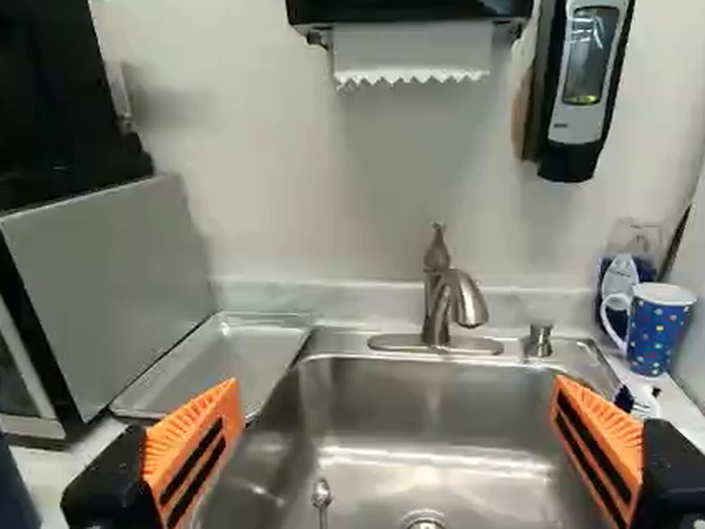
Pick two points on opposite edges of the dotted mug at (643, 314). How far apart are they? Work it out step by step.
Actual size: about 12.9 cm
Edge pixels: (627, 356), (656, 284)
Apparent size = sqrt((656 - 627)^2 + (356 - 284)^2) = 78 px
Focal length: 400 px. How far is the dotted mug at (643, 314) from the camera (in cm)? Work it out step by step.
Distance = focal length * actual size / apparent size = 400 * 12.9 / 78 = 66.2 cm
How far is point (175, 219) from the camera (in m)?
0.709
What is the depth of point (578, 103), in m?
0.577
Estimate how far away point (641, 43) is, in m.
0.609
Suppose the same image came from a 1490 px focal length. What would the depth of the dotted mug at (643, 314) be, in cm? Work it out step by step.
Distance = focal length * actual size / apparent size = 1490 * 12.9 / 78 = 246.4 cm
